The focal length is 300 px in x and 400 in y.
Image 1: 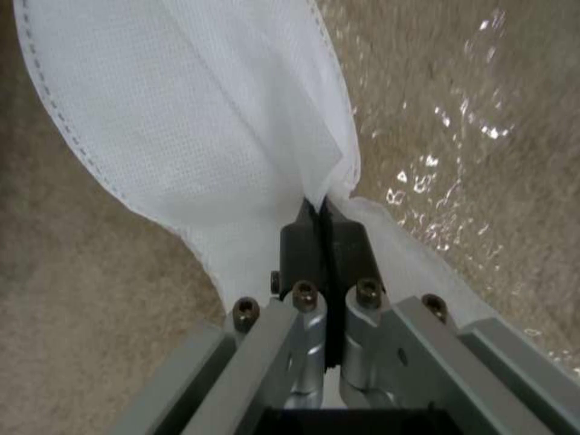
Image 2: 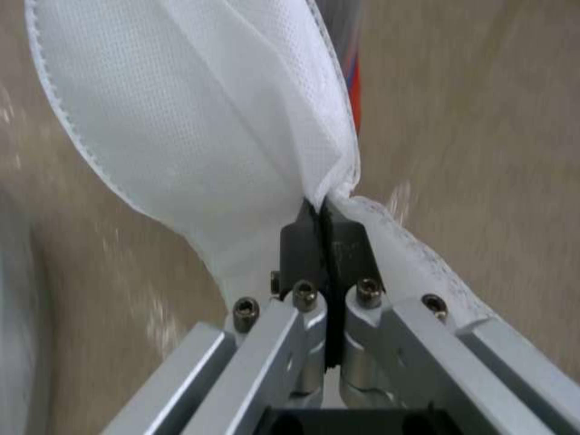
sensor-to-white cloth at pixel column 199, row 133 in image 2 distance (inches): 5.7
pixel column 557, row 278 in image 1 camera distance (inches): 5.7
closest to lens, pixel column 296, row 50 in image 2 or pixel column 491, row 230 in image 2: pixel column 296, row 50 in image 2
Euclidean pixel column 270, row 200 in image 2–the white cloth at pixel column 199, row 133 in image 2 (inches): 1.7
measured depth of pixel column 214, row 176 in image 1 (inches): 5.9
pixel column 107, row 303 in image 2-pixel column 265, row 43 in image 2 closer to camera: pixel column 265, row 43 in image 2
